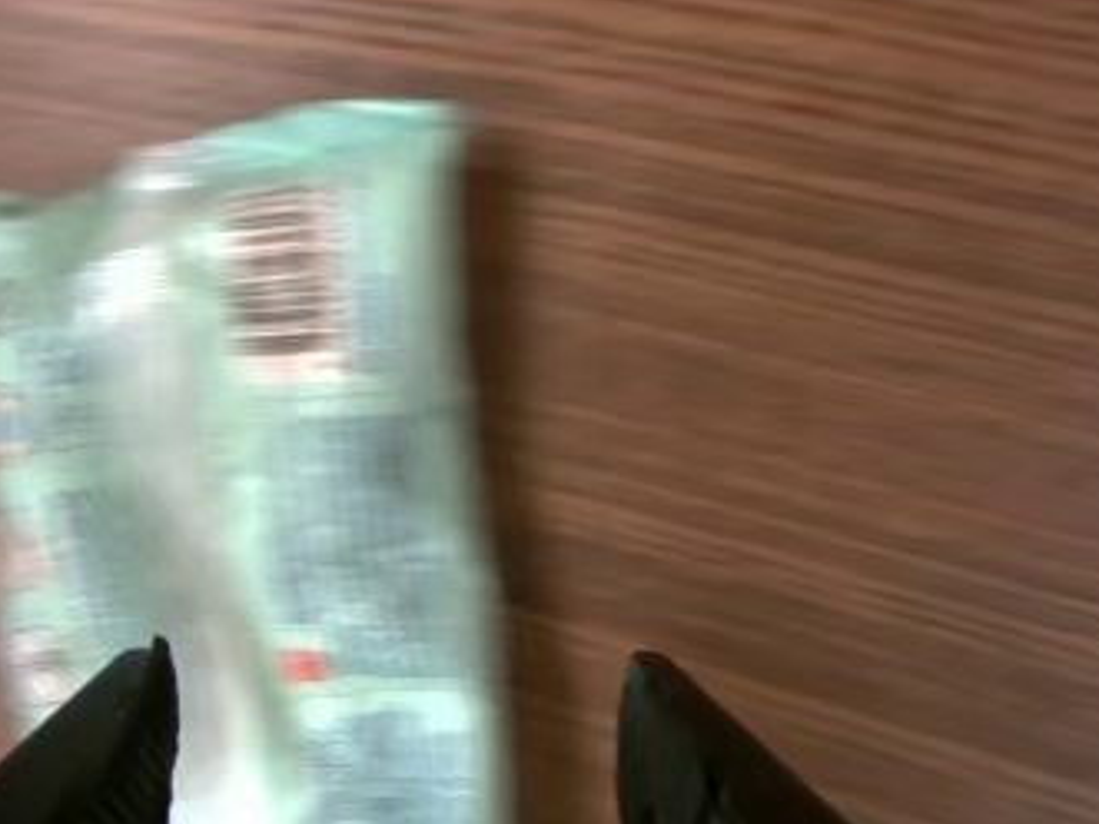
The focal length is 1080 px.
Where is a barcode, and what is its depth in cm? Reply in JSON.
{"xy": [283, 220], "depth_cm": 15.3}
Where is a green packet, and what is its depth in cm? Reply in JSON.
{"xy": [217, 380], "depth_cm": 15.6}
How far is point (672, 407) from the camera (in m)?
0.16
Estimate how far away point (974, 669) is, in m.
0.15
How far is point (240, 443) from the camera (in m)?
0.16
